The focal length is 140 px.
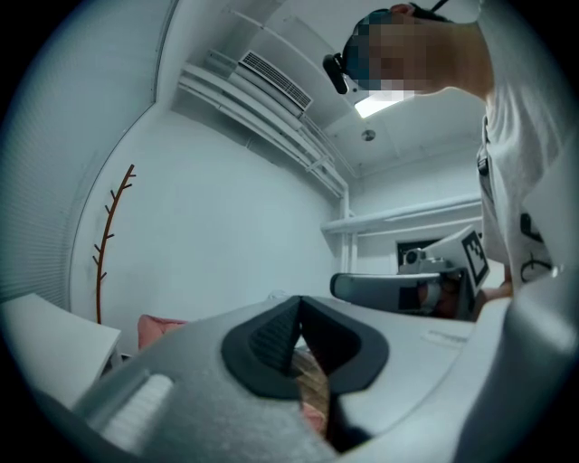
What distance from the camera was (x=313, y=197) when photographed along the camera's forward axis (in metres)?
2.261

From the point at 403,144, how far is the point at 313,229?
6.655 ft

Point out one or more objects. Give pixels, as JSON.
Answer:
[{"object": "pink chair", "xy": [163, 325]}]

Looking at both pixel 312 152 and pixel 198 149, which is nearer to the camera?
pixel 198 149

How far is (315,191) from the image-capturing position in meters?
2.316

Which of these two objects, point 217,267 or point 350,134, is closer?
point 217,267

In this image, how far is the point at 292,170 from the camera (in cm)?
199.7

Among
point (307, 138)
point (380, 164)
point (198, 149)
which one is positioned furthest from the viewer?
point (380, 164)

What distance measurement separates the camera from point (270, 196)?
65.92 inches

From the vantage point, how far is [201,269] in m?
1.062

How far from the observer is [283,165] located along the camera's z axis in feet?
6.192

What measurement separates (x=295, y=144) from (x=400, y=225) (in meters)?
1.732

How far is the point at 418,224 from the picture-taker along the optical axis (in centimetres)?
138.7

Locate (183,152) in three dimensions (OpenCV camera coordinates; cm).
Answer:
(-107.3, -76.5, 100.8)

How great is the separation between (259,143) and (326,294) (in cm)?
257.0

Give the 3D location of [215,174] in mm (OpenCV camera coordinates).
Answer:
(-794, -572, 1233)

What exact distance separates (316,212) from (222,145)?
1667 millimetres

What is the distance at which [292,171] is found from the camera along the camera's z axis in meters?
1.994
